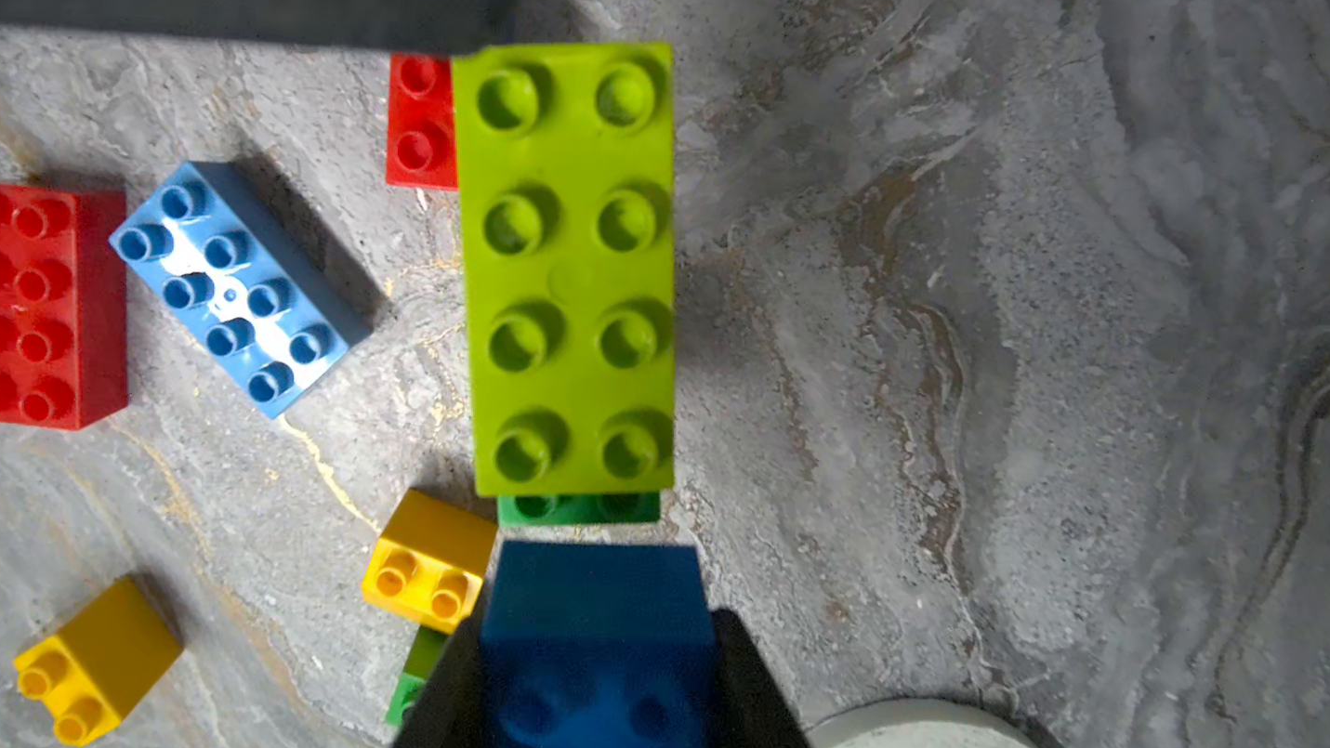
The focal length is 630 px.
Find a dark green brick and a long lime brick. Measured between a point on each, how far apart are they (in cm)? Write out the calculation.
Dark green brick: pixel (576, 508), depth ≈ 11.0 cm
Long lime brick: pixel (567, 267), depth ≈ 9.4 cm
Gap in the image plane ≈ 3.9 cm
Depth gap = 11.0 - 9.4 = 1.6 cm
Total distance = √(gap in the image plane² + depth gap²) = √(3.9² + 1.6²) = 4.2 cm
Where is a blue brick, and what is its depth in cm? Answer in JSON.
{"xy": [595, 652], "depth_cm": 8.2}
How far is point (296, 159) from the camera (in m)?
0.19
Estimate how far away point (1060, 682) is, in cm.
21.5
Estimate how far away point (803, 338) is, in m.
0.20
